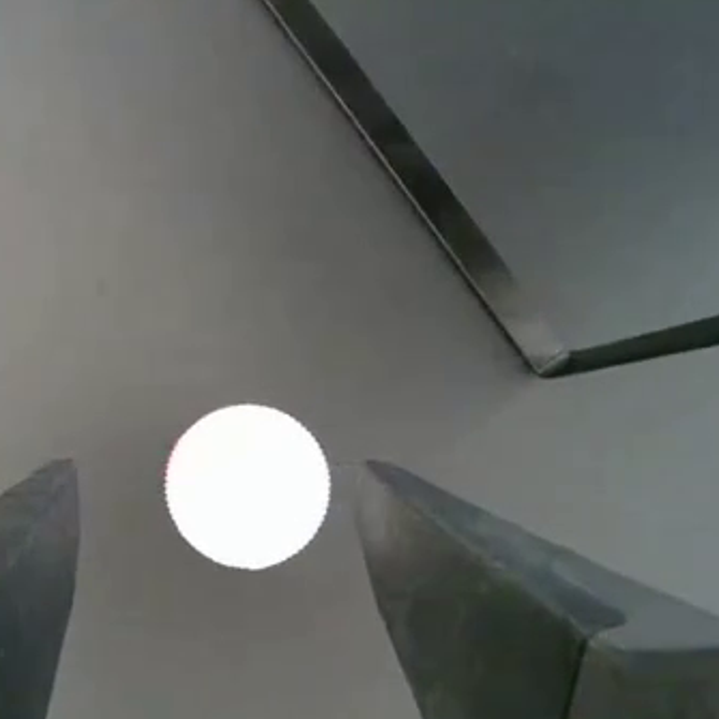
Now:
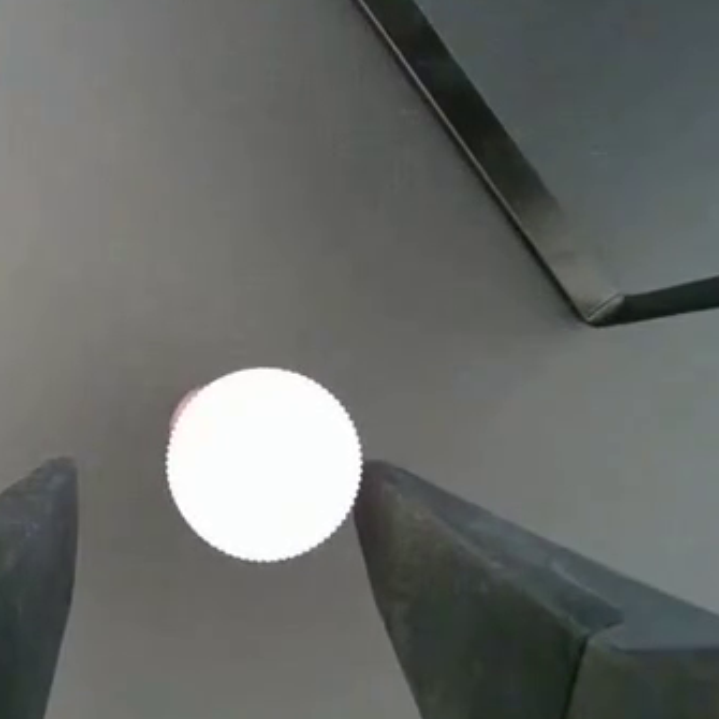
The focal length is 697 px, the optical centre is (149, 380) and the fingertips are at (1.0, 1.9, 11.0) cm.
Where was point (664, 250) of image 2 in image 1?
[604, 311]
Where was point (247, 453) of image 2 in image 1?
[235, 469]
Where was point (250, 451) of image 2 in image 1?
[236, 467]
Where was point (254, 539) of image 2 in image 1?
[244, 549]
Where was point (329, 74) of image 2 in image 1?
[309, 156]
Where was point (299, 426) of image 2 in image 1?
[277, 454]
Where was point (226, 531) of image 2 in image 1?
[220, 542]
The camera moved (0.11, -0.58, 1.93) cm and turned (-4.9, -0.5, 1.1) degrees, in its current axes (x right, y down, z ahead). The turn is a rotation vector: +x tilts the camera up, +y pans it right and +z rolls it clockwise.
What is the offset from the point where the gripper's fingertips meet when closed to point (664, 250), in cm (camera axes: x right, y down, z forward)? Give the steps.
Same point in image 1: (604, 311)
Lens distortion: small
With the camera's turn undone = (604, 311) rotated by (4.9, 0.5, -1.1) degrees = (617, 241)
Disparity in x = 617 - 664 = -47 px
Pixels from centre = 617 - 149 = 468 px
Depth = (focal length * move right - pixels from centre * move ahead) / disparity = (697 * 0.11 - 468 * 1.93) / (-47) = (76.67 - 903.24) / (-47) = -826.57 / (-47) = 17.6 cm
Right of the camera: about 13.2 cm
Down from the camera: about -3.4 cm
From the fingertips = (right, down, depth) - fingertips = (13.2, -3.4, 17.6) - (1.0, 1.9, 11.0) = (12.2, -5.3, 6.6) cm
Would the fingertips close on that exact spot? no
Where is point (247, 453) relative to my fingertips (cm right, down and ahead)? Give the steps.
Same point in image 1: (235, 469)
Lens distortion: small
With the camera's turn undone = (235, 469) rotated by (4.9, 0.5, -1.1) degrees = (242, 407)
Disparity in y = 407 - 453 = -46 px
Pixels from centre = 407 - 380 = 27 px
Depth = (focal length * move down - pixels from centre * move ahead) / disparity = (697 * (-0.58) - 27 * 1.93) / (-46) = (-404.26 - 52.11) / (-46) = -456.37 / (-46) = 9.9 cm
Right of the camera = (x - centre x) * depth / focal length = (247 - 149) * 9.9 / 697 = 1.4 cm
Down from the camera = (y - centre y) * depth / focal length = (453 - 380) * 9.9 / 697 = 1.0 cm
From the fingertips = (right, down, depth) - fingertips = (1.4, 1.0, 9.9) - (1.0, 1.9, 11.0) = (0.4, -0.9, -1.1) cm
Would the fingertips close on that exact spot? maybe
